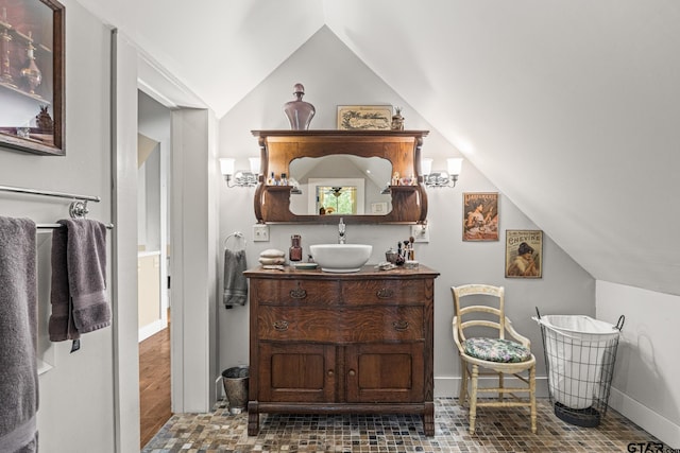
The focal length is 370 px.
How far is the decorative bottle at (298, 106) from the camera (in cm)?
260.8
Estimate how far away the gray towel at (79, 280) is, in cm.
117.7
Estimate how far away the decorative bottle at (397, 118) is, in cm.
263.1
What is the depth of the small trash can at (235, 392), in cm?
250.2
